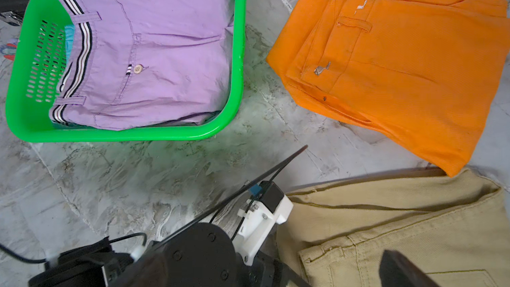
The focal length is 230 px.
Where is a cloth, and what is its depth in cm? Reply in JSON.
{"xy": [388, 53], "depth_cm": 34.0}
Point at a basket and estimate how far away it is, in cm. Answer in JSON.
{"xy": [39, 65], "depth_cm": 36.6}
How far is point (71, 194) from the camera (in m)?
0.412
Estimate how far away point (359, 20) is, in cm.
35.7
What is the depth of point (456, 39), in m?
0.331
